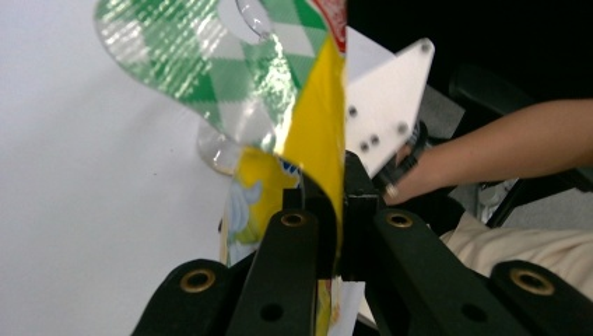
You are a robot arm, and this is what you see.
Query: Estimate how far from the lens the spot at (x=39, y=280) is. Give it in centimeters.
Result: 21.9
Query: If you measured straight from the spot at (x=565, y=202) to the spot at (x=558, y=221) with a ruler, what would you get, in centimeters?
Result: 17.6
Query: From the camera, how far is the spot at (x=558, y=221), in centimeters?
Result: 159.2
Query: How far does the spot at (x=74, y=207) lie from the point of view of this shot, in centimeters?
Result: 24.9
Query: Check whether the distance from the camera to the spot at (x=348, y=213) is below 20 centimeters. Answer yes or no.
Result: yes
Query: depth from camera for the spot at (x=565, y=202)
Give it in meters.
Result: 1.683
